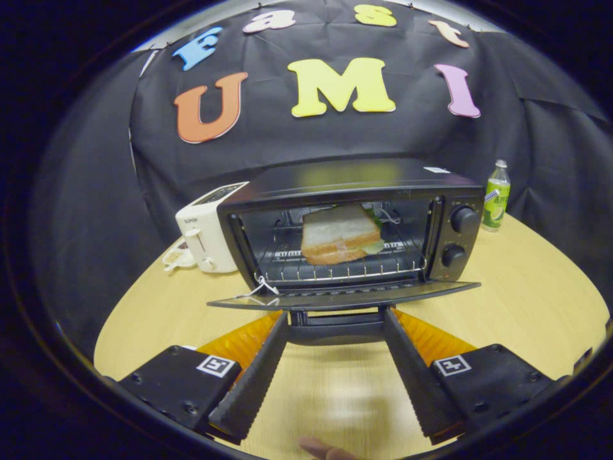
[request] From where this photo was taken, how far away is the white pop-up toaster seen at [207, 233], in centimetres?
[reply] 35.1 centimetres.
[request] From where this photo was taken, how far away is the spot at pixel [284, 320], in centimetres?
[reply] 13.6 centimetres.
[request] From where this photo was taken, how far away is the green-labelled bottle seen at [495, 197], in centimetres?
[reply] 32.0 centimetres.
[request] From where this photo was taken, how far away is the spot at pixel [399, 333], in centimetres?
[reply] 9.8 centimetres.
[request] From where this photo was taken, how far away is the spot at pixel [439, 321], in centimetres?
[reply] 21.4 centimetres.
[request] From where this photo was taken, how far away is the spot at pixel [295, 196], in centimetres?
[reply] 20.2 centimetres.
